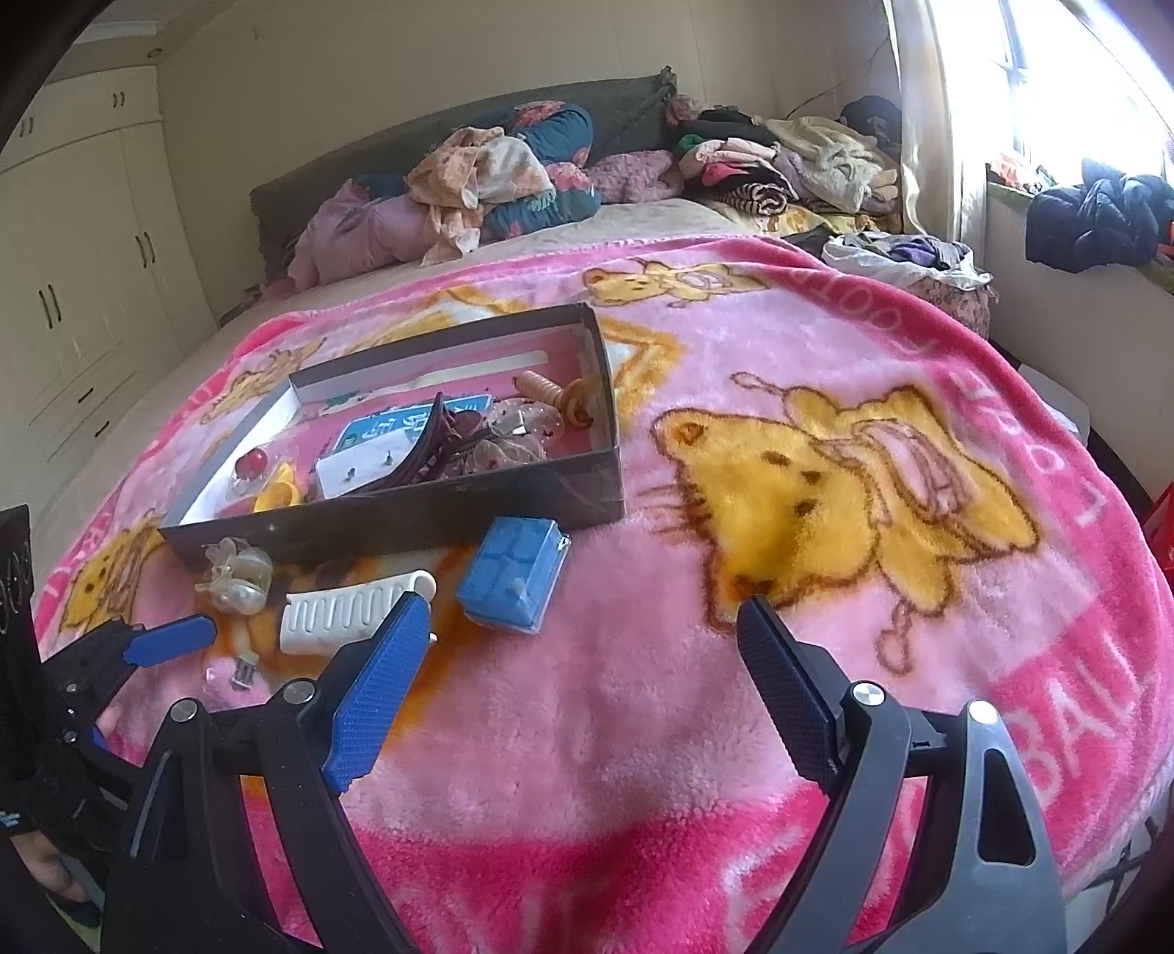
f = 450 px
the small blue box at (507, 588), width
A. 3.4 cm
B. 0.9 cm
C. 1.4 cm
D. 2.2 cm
A. 3.4 cm
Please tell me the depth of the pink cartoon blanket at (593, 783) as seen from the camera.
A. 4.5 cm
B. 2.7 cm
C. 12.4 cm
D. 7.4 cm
C. 12.4 cm
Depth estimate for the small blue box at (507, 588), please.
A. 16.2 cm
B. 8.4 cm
A. 16.2 cm
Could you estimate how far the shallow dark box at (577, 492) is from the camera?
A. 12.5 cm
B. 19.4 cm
B. 19.4 cm
